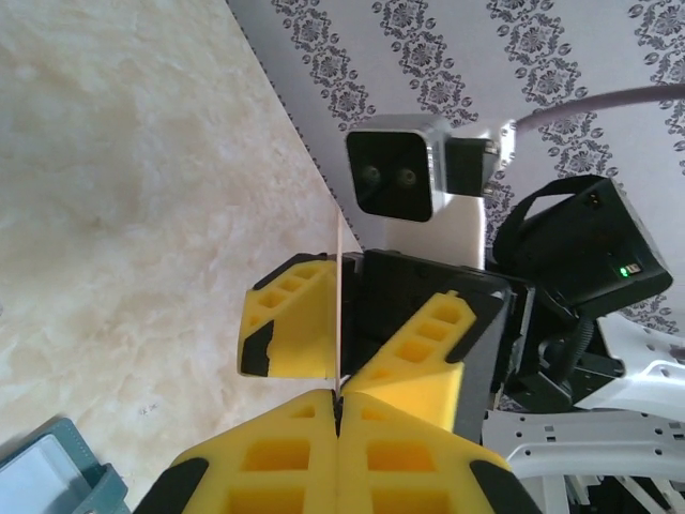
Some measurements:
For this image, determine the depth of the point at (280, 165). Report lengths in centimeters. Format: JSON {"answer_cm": 58.5}
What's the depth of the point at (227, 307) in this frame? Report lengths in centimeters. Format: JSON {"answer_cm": 42.1}
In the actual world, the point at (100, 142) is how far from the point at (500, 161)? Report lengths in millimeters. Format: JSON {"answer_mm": 337}
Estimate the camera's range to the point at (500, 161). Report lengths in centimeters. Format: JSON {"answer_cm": 18.1}
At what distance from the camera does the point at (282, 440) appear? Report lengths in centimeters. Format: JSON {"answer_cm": 7.1}
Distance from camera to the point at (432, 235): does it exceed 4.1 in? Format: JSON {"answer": true}
